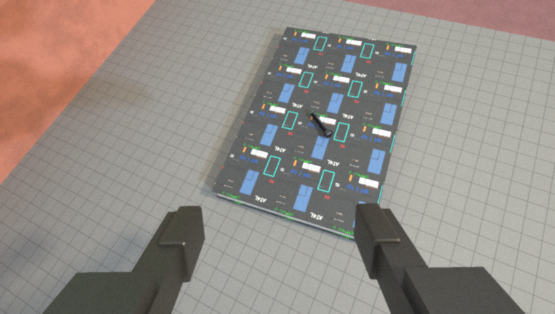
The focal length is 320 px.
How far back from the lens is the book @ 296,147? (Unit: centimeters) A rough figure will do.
That's 31 centimeters.
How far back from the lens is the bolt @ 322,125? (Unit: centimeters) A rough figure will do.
That's 31 centimeters.
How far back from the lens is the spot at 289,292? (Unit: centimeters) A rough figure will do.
That's 27 centimeters.
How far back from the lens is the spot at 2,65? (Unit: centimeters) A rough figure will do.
That's 32 centimeters.
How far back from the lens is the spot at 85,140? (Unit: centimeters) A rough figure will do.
That's 37 centimeters.
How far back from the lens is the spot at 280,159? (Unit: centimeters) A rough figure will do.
That's 30 centimeters.
